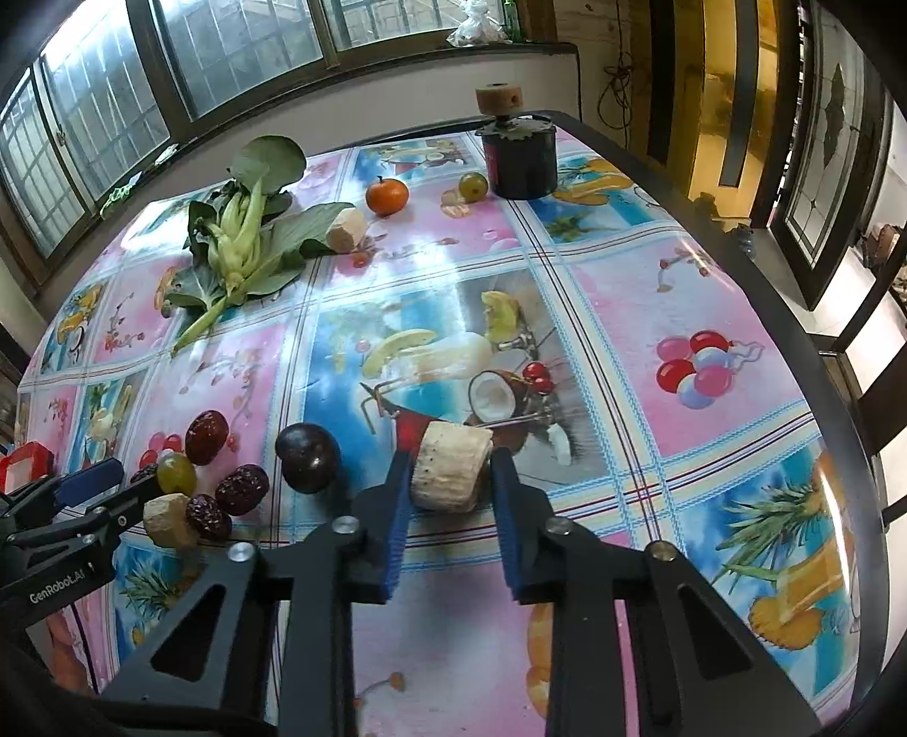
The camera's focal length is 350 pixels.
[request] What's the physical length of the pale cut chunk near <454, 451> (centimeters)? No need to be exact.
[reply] Looks like 3 centimeters.
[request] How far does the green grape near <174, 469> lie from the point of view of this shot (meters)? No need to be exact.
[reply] Approximately 0.12 meters.
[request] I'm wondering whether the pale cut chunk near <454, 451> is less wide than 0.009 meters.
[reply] no
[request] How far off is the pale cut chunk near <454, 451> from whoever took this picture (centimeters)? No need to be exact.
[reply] 11 centimeters or so.
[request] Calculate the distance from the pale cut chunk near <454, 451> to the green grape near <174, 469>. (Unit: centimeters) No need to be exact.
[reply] approx 13 centimeters
